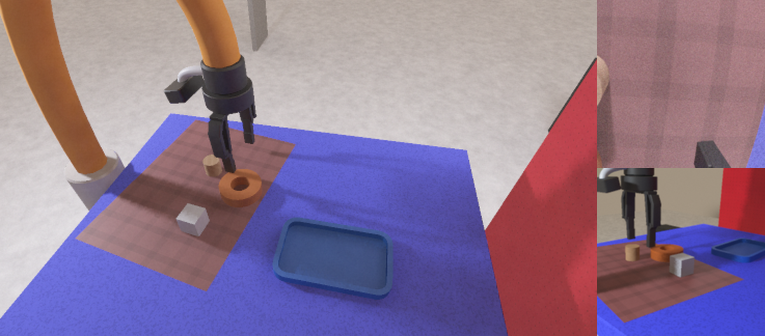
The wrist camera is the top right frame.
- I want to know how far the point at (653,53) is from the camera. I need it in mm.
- 132 millimeters
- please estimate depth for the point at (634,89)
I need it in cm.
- 13.7 centimeters
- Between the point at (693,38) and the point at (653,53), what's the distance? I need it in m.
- 0.026 meters
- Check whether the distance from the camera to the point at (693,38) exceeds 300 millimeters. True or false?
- false
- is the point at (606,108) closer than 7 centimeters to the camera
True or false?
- false
